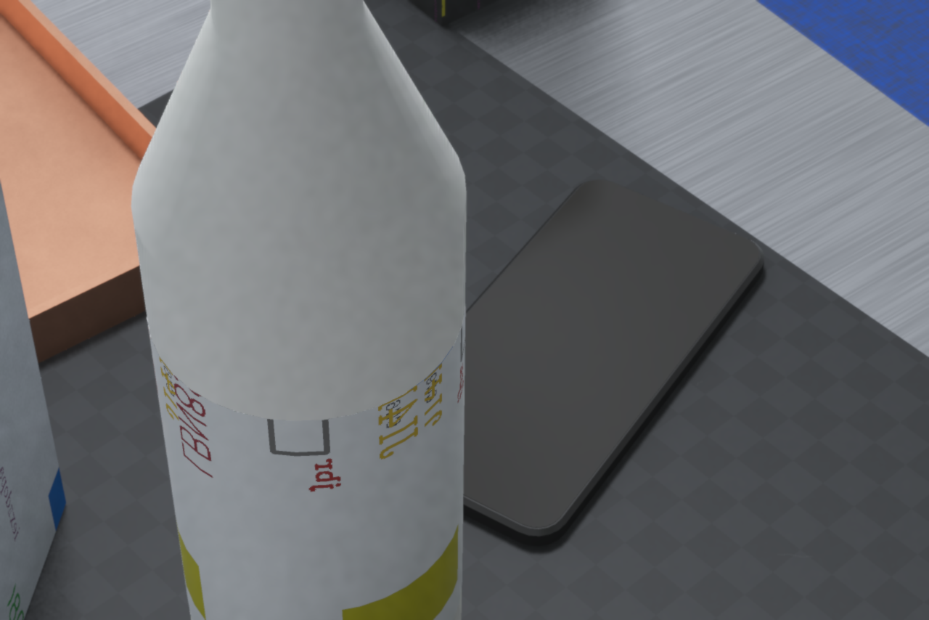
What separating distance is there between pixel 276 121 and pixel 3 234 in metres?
0.154

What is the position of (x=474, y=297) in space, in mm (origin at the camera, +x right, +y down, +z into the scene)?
(3, -4, 711)

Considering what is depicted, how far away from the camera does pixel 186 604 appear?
620 millimetres

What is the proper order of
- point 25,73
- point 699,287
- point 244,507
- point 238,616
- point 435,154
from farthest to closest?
1. point 25,73
2. point 699,287
3. point 238,616
4. point 244,507
5. point 435,154

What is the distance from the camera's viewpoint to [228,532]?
50.9 centimetres

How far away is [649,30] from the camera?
81.5cm

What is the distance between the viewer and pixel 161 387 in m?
0.496

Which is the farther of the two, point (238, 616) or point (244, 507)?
point (238, 616)

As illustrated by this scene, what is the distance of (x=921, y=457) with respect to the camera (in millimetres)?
662

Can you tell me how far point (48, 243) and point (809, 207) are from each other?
26.9 cm

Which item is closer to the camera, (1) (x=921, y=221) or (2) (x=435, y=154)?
(2) (x=435, y=154)

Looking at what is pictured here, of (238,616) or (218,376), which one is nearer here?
(218,376)

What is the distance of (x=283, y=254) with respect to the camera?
44.1 centimetres

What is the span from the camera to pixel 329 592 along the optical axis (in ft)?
1.701

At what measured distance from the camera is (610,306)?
697mm

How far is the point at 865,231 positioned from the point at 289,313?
0.342m

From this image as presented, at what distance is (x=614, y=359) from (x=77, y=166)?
0.213 m

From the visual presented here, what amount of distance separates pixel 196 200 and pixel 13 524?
187mm

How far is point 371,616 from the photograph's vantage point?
53.0 centimetres

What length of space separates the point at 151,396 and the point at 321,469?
205 mm

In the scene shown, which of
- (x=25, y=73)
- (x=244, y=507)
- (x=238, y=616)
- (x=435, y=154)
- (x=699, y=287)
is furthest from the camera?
(x=25, y=73)

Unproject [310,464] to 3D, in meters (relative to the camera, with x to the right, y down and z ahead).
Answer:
(-0.036, 0.036, 0.483)

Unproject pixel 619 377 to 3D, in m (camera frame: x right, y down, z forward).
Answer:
(0.050, 0.022, 0.674)
